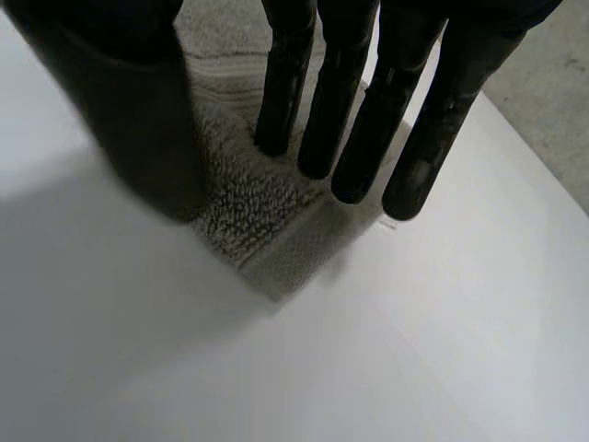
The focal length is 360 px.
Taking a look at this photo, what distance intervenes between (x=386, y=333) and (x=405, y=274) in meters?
0.041

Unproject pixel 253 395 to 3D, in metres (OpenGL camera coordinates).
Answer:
(-0.013, -0.061, -0.123)

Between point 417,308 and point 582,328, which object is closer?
point 417,308

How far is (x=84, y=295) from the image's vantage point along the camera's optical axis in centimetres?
11.2

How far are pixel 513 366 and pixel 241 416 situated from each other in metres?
0.181

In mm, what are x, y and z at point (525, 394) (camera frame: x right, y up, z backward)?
(136, -103, -209)

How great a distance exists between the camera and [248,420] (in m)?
0.119

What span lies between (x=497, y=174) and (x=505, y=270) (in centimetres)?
14.7

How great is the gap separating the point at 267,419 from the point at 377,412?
0.052 m

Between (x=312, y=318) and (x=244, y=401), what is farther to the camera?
(x=312, y=318)

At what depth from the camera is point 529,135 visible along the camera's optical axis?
0.576m

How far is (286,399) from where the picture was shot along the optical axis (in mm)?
129

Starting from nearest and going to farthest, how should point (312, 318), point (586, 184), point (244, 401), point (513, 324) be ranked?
point (244, 401), point (312, 318), point (513, 324), point (586, 184)

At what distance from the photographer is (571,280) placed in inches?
14.02

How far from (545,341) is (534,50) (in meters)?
0.467

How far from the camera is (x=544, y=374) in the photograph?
232 millimetres

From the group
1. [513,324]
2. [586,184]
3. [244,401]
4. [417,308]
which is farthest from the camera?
[586,184]

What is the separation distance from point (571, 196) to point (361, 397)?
61.1cm

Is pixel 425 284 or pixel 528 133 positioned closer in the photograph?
pixel 425 284

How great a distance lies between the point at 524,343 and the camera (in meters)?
0.237

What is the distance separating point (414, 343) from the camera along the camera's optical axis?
0.581 ft

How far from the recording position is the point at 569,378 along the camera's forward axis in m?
0.248

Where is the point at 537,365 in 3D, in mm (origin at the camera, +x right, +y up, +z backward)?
(160, -95, -233)
